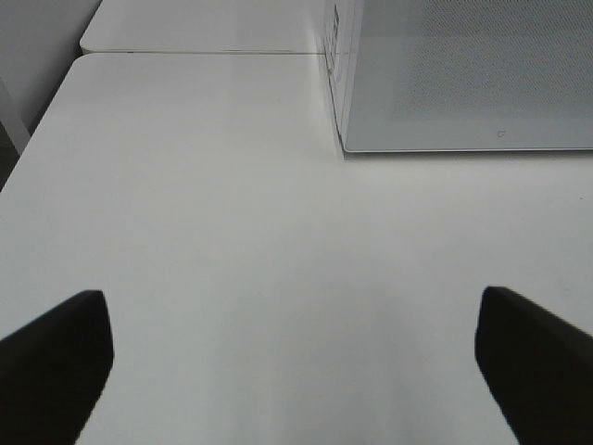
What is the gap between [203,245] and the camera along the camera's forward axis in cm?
44.2

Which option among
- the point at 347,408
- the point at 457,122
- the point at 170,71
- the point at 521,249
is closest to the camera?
the point at 347,408

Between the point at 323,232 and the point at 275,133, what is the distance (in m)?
0.164

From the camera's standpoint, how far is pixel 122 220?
1.528ft

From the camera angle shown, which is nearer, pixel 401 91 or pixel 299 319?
pixel 299 319

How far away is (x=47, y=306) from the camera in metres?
0.395

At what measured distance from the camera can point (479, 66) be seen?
1.441 ft

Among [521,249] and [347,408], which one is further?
[521,249]

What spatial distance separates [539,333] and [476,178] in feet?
1.422

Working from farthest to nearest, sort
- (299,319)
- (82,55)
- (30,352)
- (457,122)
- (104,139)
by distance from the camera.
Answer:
(82,55)
(104,139)
(457,122)
(299,319)
(30,352)

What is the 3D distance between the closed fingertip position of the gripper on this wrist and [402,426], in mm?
253

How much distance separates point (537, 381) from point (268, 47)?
0.673 metres

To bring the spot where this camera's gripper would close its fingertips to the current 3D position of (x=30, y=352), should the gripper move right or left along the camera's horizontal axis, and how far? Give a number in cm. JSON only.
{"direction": "left", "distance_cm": 5.0}

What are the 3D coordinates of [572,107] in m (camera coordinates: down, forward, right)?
(-0.098, 0.477, 0.286)

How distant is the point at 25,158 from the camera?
53.4 centimetres

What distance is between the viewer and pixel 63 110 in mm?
598

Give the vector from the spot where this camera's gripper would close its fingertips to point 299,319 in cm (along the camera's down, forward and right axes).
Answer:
(6.7, 26.5, 0.4)

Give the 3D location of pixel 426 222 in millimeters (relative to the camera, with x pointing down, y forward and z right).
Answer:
(21, 457, 132)

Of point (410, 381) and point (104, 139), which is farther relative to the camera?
point (104, 139)

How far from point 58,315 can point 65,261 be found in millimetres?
367

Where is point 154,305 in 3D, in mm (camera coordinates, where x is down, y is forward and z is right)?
(89, 396, -121)

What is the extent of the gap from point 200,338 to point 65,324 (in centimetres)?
28.9

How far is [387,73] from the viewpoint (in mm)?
435

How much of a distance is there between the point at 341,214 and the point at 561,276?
0.205 metres

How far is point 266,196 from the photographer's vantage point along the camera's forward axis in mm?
487

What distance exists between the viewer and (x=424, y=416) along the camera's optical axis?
332 millimetres

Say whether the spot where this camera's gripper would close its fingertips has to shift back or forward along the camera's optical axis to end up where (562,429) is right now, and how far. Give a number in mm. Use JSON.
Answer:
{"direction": "back", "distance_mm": 33}
